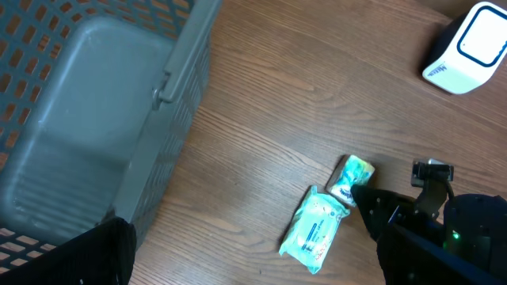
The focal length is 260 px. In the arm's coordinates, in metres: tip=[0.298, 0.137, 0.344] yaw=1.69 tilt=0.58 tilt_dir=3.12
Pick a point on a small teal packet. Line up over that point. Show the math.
Small teal packet: pixel (321, 212)
Going straight down, the gripper lands at: (235, 186)
Gap right in the image ≈ 0.142 m
Gap up in the image ≈ -0.041 m
Image right, in the arm's axes = (cos(yaw), sin(yaw)) = (cos(1.69), sin(1.69)) = (-0.119, 0.993)
Image up, in the arm's axes = (-sin(yaw), cos(yaw)) = (-0.993, -0.119)
Move = gap right * image right + gap up * image up = 0.142 * (-0.119, 0.993) + (-0.041) * (-0.993, -0.119) = (0.024, 0.146) m
Goal = tip + move = (0.298, 0.137) + (0.024, 0.146) = (0.322, 0.283) m
Length of the move = sqrt(0.024^2 + 0.146^2) = 0.148 m
Lined up already (within 0.02 m)? 0.148 >= 0.02, so no
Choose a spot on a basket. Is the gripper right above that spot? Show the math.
Basket: pixel (104, 58)
Going straight down, the gripper lands at: (235, 186)
Gap right in the image ≈ -0.221 m
Gap up in the image ≈ 0.210 m
Image right, in the arm's axes = (cos(yaw), sin(yaw)) = (cos(1.69), sin(1.69)) = (-0.119, 0.993)
Image up, in the arm's axes = (-sin(yaw), cos(yaw)) = (-0.993, -0.119)
Move = gap right * image right + gap up * image up = -0.221 * (-0.119, 0.993) + 0.210 * (-0.993, -0.119) = (-0.182, -0.244) m
Goal = tip + move = (0.298, 0.137) + (-0.182, -0.244) = (0.116, -0.107) m
Length of the move = sqrt((-0.182)^2 + (-0.244)^2) = 0.304 m
Lined up (within 0.02 m)? 0.304 >= 0.02, so no
